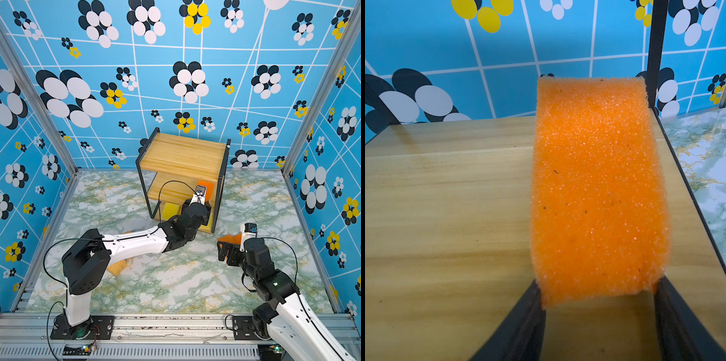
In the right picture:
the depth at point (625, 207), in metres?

About 0.090 metres

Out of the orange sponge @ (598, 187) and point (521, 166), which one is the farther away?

Point (521, 166)

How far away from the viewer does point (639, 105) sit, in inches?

About 4.3 inches

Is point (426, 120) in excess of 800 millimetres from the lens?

No

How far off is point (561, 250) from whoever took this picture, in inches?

About 3.5 inches

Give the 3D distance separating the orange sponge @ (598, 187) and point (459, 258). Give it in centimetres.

About 9.3 centimetres

